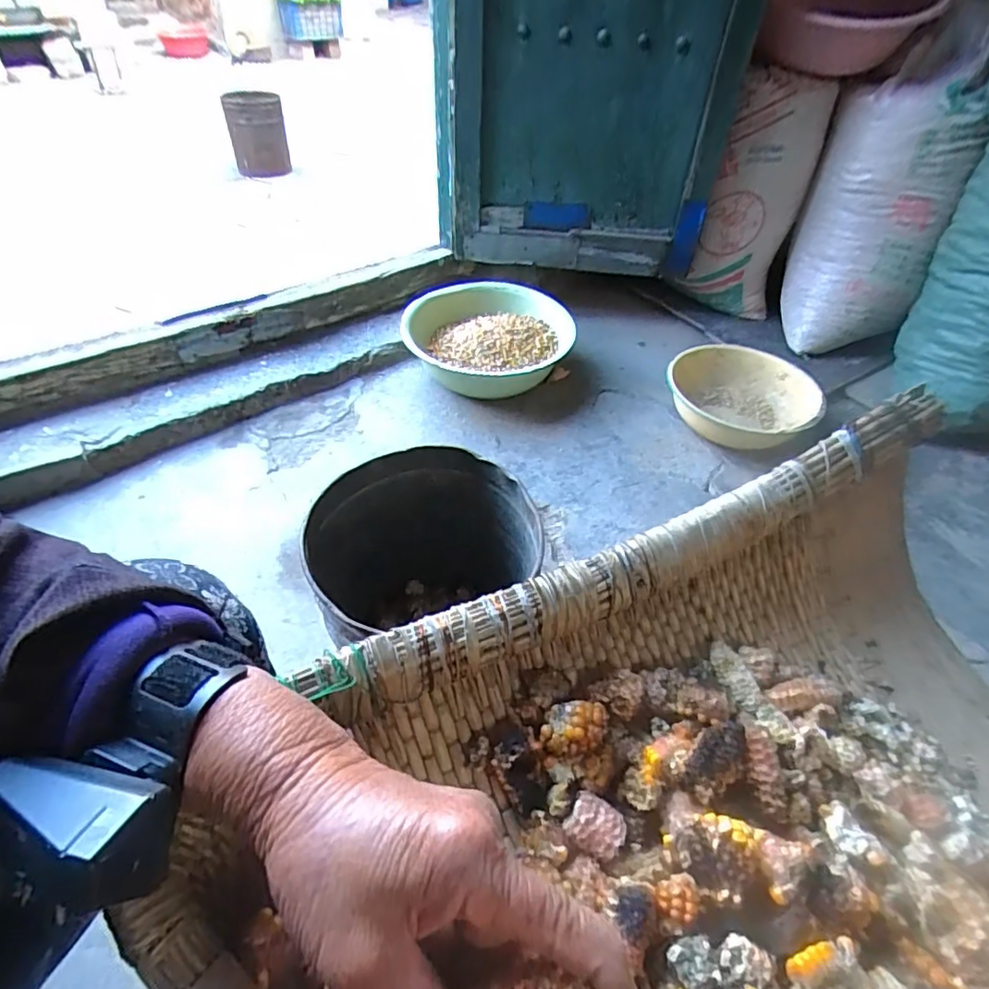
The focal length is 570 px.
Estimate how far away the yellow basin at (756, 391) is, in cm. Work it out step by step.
Edge pixels: (667, 383), (825, 414)
Actual size: about 32.3 cm
Apparent size = sqrt((825 - 667)^2 + (414 - 383)^2) = 161 px
Depth = focal length * actual size / apparent size = 570 * 32.3 / 161 = 114.4 cm
